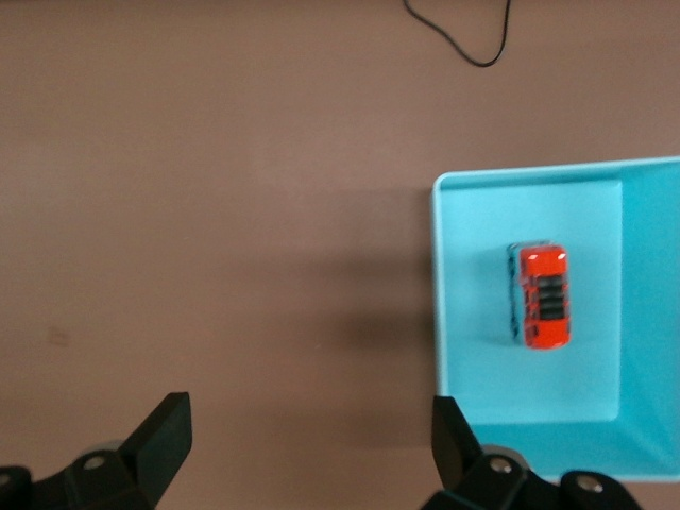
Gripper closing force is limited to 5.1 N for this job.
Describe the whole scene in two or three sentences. A light blue bin sits on a plain brown surface, with a small red toy vehicle with dark stripes inside it. Two black gripper fingers reach in from the bottom edge of the view. A thin black cable curves in from the top.
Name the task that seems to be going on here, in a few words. Picking or placing a toy vehicle
depth from camera for the spot at <543, 295>
Measure in centimetres. Close to 44 cm.
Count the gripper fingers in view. Two gripper fingers
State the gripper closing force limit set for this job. The gripper closing force is limited to 5.1 N.
